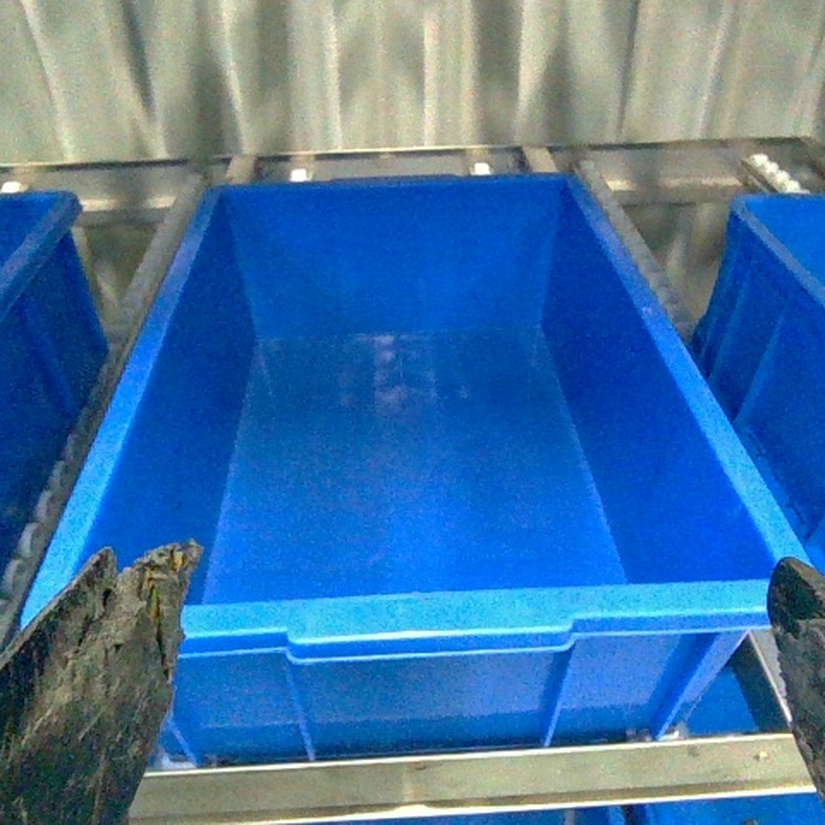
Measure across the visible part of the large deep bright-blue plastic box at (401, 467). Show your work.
Physical size ~ 36.0 cm
Edge pixels: (80, 477), (747, 457)
Size in pixels = sqrt((747 - 80)**2 + (477 - 457)**2) = 667 px
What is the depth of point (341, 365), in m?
0.726
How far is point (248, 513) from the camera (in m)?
0.575
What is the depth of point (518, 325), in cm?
76.6
